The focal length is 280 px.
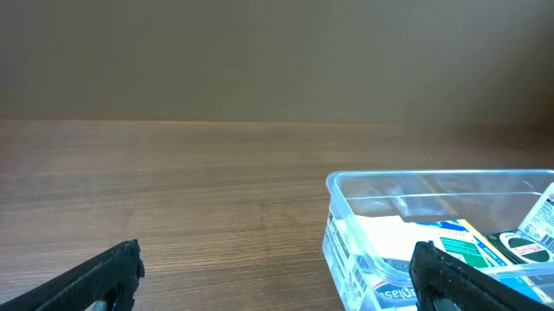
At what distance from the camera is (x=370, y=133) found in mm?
634

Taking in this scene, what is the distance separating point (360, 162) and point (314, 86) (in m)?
0.206

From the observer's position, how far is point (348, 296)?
0.251m

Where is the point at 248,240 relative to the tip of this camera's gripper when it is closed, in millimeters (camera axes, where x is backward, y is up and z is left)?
(-232, -64, 33)

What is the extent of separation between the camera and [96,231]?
31.7cm

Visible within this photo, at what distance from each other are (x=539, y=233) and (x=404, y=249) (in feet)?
0.648

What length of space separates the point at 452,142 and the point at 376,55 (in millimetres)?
264

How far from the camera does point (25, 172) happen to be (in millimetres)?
396

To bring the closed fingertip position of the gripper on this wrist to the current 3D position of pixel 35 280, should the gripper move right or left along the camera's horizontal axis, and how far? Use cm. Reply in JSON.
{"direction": "left", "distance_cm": 22.4}

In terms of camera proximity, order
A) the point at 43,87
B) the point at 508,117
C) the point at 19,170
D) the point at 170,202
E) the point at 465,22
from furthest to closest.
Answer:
the point at 508,117 > the point at 465,22 > the point at 43,87 > the point at 19,170 > the point at 170,202

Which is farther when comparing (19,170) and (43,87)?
(43,87)

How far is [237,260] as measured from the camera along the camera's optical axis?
0.301 m

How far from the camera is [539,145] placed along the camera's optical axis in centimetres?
67.2

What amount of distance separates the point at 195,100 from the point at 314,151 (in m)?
0.267

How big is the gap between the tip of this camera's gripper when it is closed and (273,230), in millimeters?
257

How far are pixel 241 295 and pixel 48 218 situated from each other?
0.815 feet

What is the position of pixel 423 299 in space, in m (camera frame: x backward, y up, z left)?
(-0.087, -0.045, -0.046)

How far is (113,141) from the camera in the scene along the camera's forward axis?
0.497m

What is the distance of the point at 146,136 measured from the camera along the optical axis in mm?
521

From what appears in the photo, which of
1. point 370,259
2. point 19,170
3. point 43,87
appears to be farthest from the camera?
point 43,87

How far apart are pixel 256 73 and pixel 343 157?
0.800 feet

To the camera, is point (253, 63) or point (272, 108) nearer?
point (253, 63)

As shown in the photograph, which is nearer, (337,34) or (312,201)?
(312,201)

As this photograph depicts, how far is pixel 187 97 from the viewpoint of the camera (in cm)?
57.3

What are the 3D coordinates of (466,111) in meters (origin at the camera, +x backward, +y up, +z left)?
(-0.738, 0.118, -0.501)

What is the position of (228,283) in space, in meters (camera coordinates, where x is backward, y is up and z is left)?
(-0.276, -0.126, 0.048)

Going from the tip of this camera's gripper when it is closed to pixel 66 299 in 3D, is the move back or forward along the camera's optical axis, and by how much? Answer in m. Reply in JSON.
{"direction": "back", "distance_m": 0.032}
